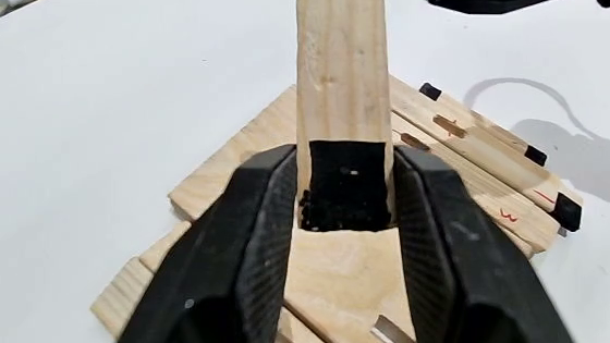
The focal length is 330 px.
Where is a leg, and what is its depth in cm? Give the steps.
Position in the image: (339, 15)
Opposite edges: (297, 53), (387, 52)
Apparent size = sqrt((387 - 297)^2 + (53 - 52)^2) = 90 px
Actual size: about 2.8 cm
Depth = focal length * actual size / apparent size = 330 * 2.8 / 90 = 10.3 cm
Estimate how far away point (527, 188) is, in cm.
26.2
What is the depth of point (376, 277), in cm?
22.9
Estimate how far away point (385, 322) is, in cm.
21.5
